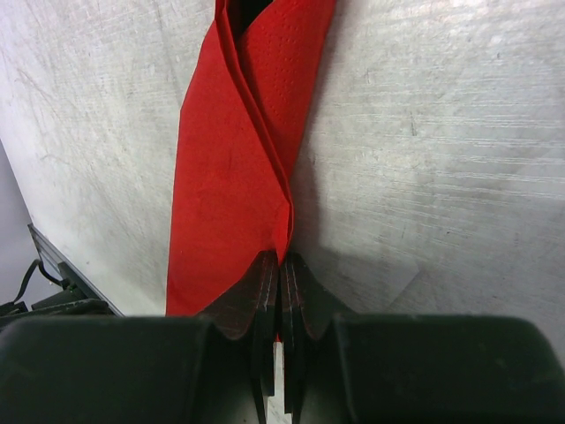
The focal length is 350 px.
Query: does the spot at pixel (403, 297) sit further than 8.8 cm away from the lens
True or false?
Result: true
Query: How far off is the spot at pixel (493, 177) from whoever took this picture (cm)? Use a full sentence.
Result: In this image, the depth of the spot at pixel (493, 177) is roughly 8.7 cm.
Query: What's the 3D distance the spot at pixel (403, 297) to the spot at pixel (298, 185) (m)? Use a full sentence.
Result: The distance of the spot at pixel (403, 297) from the spot at pixel (298, 185) is about 0.055 m.
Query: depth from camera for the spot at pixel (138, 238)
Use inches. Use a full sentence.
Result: The distance between the lens and the spot at pixel (138, 238) is 11.1 in.
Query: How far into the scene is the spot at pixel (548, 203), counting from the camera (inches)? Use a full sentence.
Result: The depth of the spot at pixel (548, 203) is 3.2 in.
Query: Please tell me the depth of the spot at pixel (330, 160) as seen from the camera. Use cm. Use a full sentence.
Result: From the viewpoint of this photo, the spot at pixel (330, 160) is 12.0 cm away.
